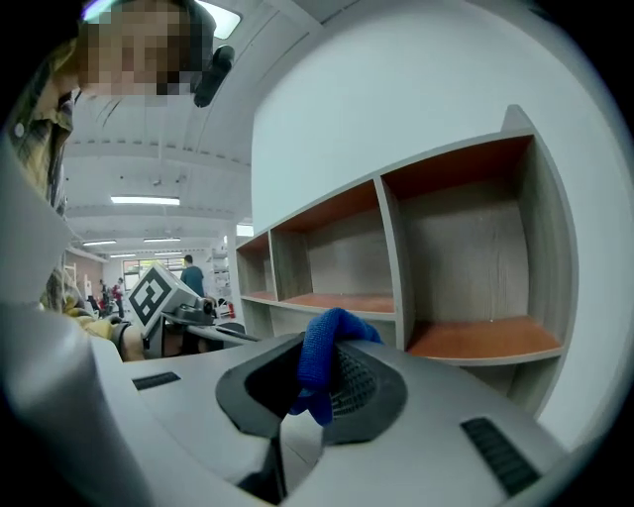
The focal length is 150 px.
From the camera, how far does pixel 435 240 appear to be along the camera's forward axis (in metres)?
0.25

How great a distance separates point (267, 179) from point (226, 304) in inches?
165.94

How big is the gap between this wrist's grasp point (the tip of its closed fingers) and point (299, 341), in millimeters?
19

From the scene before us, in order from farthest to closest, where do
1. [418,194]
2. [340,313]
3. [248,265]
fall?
[248,265], [418,194], [340,313]

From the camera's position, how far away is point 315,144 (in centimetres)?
45.6

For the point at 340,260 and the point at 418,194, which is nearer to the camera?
the point at 418,194

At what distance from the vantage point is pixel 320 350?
8.0cm

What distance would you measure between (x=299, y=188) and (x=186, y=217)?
3684 mm

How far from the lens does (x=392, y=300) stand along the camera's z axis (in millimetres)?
266

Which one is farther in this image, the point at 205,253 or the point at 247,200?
the point at 205,253

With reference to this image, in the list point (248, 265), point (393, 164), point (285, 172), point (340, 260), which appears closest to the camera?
point (393, 164)

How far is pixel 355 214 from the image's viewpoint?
1.222 ft

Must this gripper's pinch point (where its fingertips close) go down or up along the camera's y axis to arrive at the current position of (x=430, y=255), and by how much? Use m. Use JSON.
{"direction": "up", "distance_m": 0.053}

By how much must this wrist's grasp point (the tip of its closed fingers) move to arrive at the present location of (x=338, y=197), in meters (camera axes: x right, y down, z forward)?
(0.047, -0.162, 0.162)

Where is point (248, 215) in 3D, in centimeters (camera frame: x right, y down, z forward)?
(-165.0, -97.6, 335.5)

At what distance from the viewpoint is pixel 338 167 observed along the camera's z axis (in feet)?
1.31

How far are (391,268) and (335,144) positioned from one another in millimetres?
425

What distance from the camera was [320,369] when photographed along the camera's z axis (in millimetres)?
76

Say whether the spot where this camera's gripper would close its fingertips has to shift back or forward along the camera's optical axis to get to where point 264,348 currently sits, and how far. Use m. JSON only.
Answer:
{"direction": "back", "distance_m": 0.026}

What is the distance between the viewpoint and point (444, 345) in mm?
169

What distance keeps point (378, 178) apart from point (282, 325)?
644 millimetres

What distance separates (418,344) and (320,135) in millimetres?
634

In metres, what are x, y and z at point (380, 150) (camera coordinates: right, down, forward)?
(0.161, -0.266, 0.313)

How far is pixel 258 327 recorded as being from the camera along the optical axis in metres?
0.63

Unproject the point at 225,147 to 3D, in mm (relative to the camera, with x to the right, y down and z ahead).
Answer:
(-1262, -1507, 1608)

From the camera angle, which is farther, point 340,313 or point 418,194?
point 418,194

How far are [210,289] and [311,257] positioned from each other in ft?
15.24
